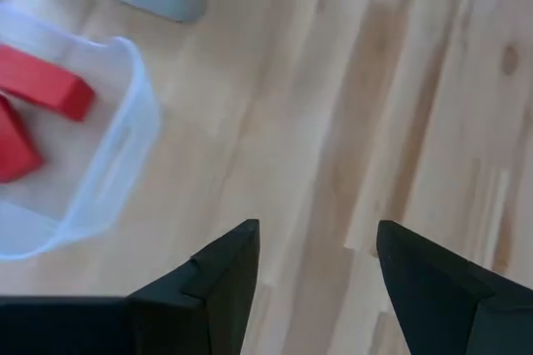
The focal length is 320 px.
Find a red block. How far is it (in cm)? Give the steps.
Position in the image: (33, 79)
Endpoints: (30, 101), (47, 61)
Span in pixels = sqrt((47 - 30)^2 + (101 - 61)^2) = 43 px
Physical span: about 3.2 cm
Distance from the camera = focal length * physical span / span in pixels = 320 * 3.2 / 43 = 23.8 cm
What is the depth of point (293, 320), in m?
0.255
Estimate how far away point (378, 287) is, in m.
0.267
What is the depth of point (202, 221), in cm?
25.9
